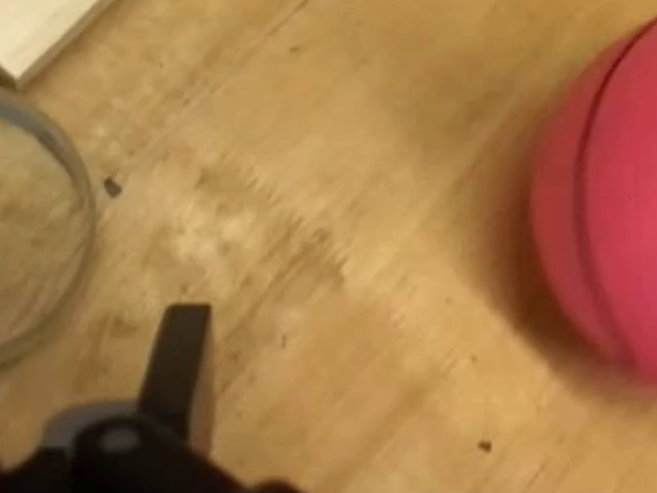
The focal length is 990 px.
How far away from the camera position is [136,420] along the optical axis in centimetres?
11.8

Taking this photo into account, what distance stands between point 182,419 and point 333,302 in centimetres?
19.4

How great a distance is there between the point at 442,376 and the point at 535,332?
0.04 metres

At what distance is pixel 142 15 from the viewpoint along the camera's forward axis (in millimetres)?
321

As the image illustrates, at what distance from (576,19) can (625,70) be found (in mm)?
97

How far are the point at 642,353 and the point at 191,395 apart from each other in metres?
0.18

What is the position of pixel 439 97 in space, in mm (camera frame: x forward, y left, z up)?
(339, -38, 51)

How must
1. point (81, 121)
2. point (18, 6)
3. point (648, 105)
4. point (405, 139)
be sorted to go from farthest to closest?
point (405, 139) > point (81, 121) > point (18, 6) > point (648, 105)

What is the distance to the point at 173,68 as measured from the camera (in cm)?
32.0

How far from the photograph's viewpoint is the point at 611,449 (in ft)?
1.08

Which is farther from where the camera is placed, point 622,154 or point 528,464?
point 528,464

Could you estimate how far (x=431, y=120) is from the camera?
33.7cm

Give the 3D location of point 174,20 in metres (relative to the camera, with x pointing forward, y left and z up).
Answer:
(0.323, 0.051, 0.075)

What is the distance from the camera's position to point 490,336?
1.075 ft

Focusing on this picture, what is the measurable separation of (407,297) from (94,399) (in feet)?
0.34

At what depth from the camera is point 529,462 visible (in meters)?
0.32

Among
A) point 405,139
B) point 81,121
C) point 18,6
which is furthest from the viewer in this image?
point 405,139

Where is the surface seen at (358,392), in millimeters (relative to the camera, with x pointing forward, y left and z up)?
(315, -9, -46)

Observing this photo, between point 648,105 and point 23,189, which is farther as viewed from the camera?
point 23,189

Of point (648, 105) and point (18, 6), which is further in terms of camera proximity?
point (18, 6)

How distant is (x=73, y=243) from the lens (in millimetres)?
302

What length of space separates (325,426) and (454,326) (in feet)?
0.18

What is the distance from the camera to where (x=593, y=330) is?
28.4 centimetres
